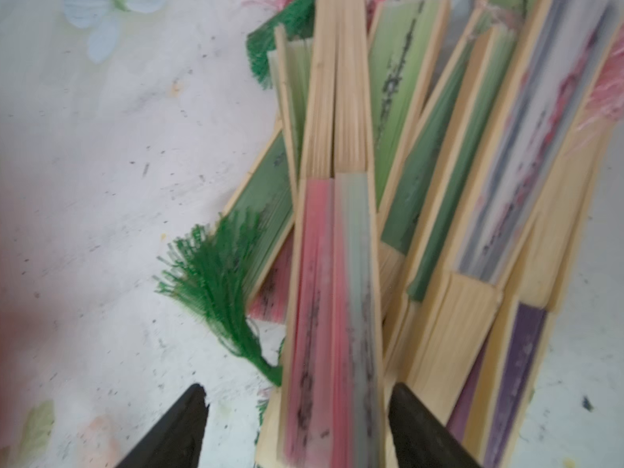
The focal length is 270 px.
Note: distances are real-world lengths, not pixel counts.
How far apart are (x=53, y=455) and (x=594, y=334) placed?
34.3cm

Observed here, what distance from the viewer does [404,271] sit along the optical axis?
0.396 ft

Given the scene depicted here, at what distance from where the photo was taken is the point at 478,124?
0.114m

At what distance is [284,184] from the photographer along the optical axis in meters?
0.140

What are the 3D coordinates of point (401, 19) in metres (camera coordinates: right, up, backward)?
(0.041, 0.092, -0.128)

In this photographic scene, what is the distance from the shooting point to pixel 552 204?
11.6 cm

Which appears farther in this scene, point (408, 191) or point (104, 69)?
point (104, 69)

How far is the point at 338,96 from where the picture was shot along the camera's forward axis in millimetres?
120

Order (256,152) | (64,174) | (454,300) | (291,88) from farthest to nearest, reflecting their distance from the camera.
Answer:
(64,174)
(256,152)
(291,88)
(454,300)

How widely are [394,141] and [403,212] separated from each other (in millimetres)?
30

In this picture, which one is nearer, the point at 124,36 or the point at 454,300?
the point at 454,300

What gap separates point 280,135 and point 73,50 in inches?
8.91

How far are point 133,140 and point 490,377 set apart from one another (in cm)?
25.5

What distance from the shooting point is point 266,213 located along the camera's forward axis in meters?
0.138

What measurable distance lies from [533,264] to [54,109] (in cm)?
34.9

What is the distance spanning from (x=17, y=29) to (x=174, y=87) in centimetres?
20.4

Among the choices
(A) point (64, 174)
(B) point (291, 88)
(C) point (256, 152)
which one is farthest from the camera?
(A) point (64, 174)

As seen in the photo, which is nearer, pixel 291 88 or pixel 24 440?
pixel 291 88

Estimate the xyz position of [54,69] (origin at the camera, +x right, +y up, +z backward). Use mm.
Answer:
(-227, 135, -225)

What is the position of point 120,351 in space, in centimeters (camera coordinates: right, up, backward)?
(-13.6, -7.8, -17.7)

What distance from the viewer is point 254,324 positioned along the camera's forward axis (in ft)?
0.517

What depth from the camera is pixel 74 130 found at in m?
0.211

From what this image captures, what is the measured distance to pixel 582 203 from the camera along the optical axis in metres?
0.119
